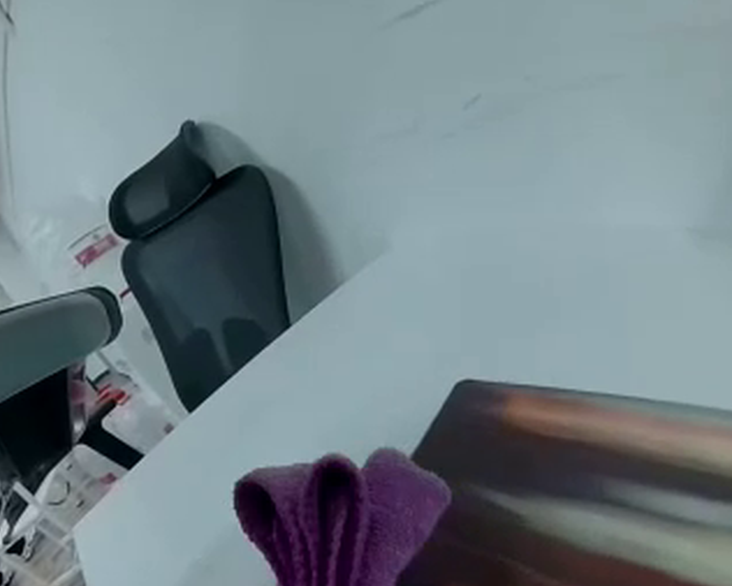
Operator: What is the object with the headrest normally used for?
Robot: Sitting
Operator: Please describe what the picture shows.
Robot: The picture shows a tilted view of a white table with a folded cloth and a dark, glossy rectangular surface, with a black mesh-backed chair beside a pale wall.
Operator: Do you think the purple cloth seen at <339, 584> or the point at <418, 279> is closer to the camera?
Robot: The purple cloth seen at <339, 584>.
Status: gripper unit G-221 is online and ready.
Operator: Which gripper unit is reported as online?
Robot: G-221
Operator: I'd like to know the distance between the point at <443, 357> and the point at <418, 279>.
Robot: Around 18.9 centimeters.
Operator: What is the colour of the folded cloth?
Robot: Purple
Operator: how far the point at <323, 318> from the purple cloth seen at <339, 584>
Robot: Around 38.3 centimeters.
